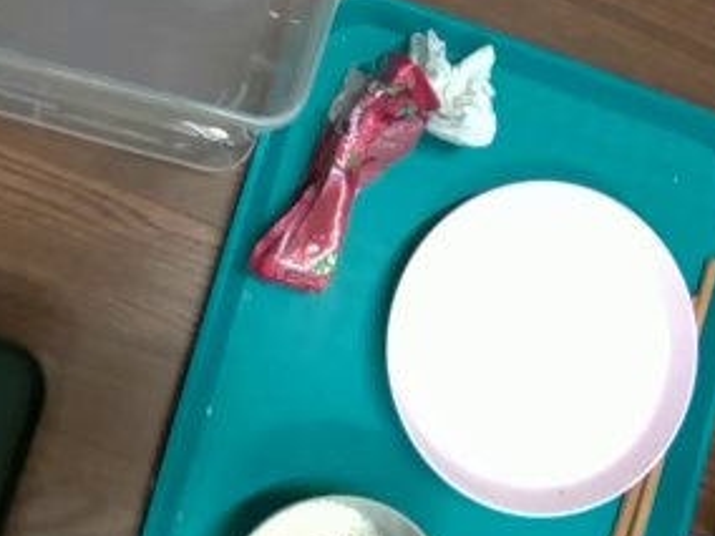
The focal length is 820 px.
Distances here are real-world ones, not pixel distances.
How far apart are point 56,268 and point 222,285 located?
89 mm

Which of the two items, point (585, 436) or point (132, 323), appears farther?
point (585, 436)

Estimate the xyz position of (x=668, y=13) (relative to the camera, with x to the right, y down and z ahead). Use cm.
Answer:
(19.0, -15.7, 52.8)

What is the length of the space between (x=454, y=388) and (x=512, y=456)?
53mm

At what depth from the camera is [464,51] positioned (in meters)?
0.480

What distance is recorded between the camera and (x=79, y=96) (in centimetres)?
38.6

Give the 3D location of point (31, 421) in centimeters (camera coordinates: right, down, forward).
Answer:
(-17.1, 8.1, 41.3)

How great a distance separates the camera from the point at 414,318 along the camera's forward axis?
458mm

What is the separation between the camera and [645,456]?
49.0 cm

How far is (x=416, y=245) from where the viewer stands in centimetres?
47.1

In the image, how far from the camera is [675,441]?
506 mm

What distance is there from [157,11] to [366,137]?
0.138 meters

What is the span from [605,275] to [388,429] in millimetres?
157

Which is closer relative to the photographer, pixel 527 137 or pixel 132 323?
pixel 132 323

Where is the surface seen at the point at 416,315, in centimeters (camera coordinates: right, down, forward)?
(3.1, 2.7, 45.9)

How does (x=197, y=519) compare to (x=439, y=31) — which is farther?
(x=439, y=31)

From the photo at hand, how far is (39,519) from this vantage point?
1.359 feet

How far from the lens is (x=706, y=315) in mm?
515

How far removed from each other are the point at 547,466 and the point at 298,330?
0.165 m

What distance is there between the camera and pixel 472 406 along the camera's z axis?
0.473 m

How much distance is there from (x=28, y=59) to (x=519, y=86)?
28.5cm
